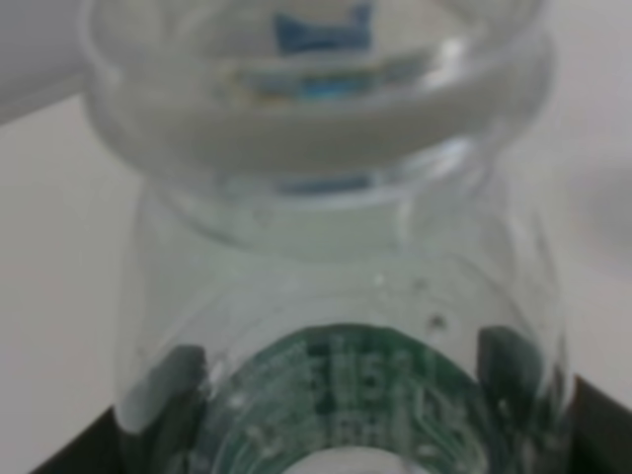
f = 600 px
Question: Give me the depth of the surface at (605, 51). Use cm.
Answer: 34.5 centimeters

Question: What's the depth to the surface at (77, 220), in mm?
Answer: 227 millimeters

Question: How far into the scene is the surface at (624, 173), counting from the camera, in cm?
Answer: 25.6 centimeters

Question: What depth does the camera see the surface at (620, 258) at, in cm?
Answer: 21.6 centimeters

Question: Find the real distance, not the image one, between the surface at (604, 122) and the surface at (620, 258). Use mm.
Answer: 97 millimeters

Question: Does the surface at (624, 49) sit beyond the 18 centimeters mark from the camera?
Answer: yes

